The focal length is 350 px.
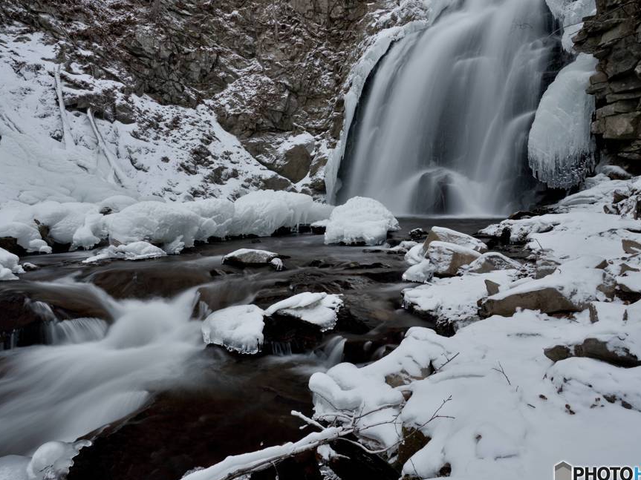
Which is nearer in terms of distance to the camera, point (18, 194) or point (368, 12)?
point (18, 194)

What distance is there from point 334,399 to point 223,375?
143 centimetres

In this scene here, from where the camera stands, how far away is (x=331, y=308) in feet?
12.1

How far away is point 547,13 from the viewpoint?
1162 centimetres

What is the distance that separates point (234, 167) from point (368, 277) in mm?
11166

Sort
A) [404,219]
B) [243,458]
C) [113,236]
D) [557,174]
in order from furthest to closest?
[404,219] > [557,174] > [113,236] > [243,458]

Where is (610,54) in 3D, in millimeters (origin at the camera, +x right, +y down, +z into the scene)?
(6463, -4145, 8140)

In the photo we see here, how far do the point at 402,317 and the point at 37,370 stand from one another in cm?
351

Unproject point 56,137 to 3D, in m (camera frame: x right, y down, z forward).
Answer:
(-8.44, -3.27, 10.72)

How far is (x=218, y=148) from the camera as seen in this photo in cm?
1489

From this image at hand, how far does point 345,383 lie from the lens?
6.91 ft

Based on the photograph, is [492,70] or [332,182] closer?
[492,70]

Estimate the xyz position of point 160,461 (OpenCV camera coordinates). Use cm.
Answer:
(-95, 132, 202)

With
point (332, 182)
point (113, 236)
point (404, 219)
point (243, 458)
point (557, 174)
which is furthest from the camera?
point (332, 182)

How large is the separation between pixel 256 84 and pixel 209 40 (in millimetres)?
3140

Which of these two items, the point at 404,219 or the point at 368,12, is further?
the point at 368,12

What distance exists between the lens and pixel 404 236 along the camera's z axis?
7.94 m

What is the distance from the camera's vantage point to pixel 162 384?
2.93 meters

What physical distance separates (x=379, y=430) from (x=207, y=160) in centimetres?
1396

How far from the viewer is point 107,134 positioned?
39.2 ft

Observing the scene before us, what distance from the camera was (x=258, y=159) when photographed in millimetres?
15737

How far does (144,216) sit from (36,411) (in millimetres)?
4493

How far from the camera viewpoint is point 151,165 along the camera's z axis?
12.4m
